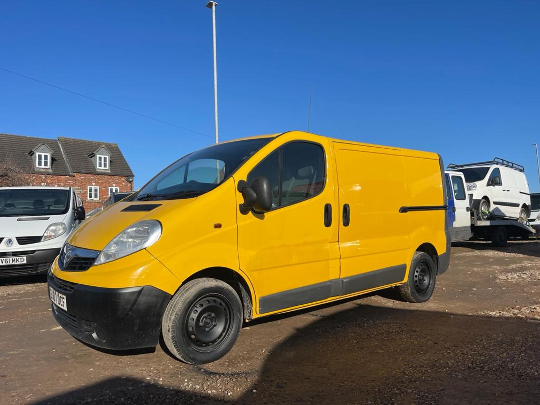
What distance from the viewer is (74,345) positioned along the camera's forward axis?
13.5 feet

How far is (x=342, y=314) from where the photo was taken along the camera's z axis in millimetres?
5184

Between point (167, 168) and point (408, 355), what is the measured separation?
330 centimetres

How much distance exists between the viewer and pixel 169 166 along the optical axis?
4.82 meters

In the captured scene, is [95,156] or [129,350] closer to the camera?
[129,350]

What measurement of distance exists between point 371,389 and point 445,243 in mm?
3671

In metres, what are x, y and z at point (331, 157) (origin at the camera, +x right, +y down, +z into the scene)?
(0.69, -0.51, 4.48)

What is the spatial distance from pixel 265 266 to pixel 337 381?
118cm

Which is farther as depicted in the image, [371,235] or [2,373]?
[371,235]

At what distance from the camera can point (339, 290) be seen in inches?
174

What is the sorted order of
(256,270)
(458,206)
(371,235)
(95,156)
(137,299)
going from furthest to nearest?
(95,156) > (458,206) > (371,235) > (256,270) > (137,299)

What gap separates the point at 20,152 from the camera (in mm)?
32906

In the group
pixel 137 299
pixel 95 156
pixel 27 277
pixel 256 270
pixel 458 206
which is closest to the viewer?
pixel 137 299

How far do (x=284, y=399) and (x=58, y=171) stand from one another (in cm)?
3600

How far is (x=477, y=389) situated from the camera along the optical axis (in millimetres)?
2941

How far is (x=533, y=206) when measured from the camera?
18344 mm

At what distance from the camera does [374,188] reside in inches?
192

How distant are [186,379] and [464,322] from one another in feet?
11.0

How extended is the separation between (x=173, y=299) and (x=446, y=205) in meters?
4.55

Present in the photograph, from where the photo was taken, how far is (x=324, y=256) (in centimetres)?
425

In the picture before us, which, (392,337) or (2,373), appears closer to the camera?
(2,373)

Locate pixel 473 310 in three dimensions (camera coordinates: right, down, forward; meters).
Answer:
(2.73, 1.44, 5.33)

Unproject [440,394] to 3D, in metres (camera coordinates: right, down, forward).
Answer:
(1.22, 1.38, 2.86)
